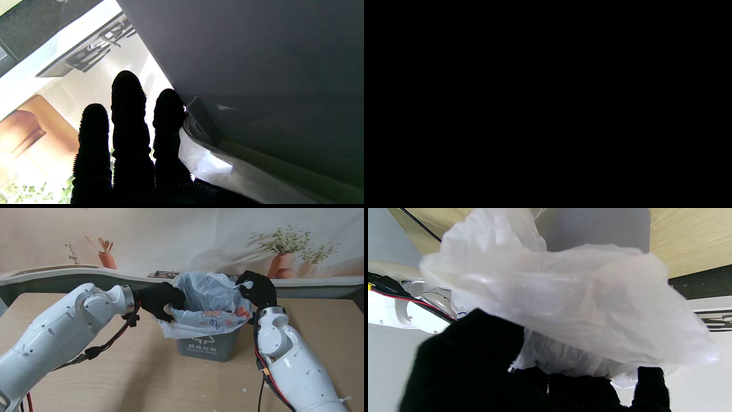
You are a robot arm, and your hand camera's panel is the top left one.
**Question:** Range to the spot at pixel (149, 54)?
**Answer:** approximately 279 mm

**Question:** How far does the spot at pixel (130, 28) lie from the point of view of this shot?
**Answer:** approximately 272 mm

**Question:** What's the distance from my viewpoint to the spot at pixel (26, 192)?
**Answer:** approximately 246 mm

**Question:** Need depth of the spot at pixel (74, 132) from the camera.
**Answer:** approximately 257 mm

